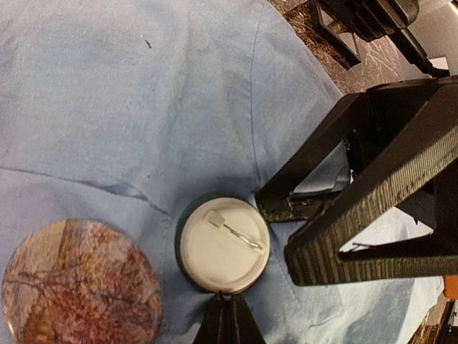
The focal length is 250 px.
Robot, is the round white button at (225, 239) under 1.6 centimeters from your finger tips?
No.

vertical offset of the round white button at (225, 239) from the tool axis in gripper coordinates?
2.4 centimeters up.

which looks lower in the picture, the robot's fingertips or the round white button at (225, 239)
The robot's fingertips.

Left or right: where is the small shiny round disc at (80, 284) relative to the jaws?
left

